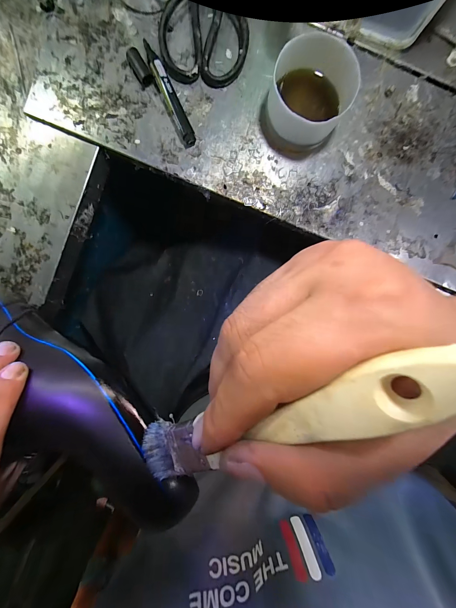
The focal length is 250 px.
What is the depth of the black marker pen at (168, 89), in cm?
30.5
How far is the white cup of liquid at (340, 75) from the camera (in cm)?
29.4
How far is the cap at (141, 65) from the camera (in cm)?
30.2
